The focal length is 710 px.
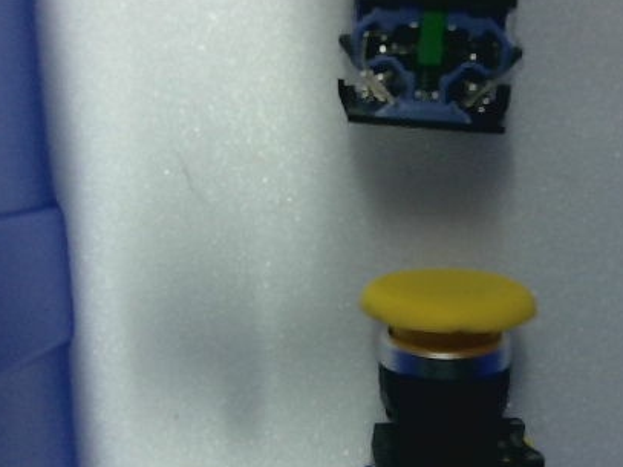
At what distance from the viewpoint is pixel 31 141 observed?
16.9 centimetres

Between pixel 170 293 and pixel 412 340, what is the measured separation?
0.061 meters

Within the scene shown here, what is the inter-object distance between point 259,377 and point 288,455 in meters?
0.021

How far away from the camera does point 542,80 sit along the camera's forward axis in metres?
0.165

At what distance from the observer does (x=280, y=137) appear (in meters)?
0.171

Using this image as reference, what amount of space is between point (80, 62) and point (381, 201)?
0.255 ft

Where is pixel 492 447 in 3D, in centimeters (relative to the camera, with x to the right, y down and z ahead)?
(3.9, 4.7, 15.2)

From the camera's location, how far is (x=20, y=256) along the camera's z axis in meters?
0.158

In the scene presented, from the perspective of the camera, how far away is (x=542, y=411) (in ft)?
0.567

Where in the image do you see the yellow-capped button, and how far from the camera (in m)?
[444,406], 0.149 m

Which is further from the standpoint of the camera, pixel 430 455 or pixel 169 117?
pixel 169 117

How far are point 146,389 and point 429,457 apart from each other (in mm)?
72

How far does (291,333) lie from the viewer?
6.92 inches

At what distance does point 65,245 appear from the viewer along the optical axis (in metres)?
0.177

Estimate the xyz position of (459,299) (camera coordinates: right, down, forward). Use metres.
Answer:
(0.033, 0.015, 0.156)

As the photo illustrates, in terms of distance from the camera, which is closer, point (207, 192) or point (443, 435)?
point (443, 435)

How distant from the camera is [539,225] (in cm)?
16.9
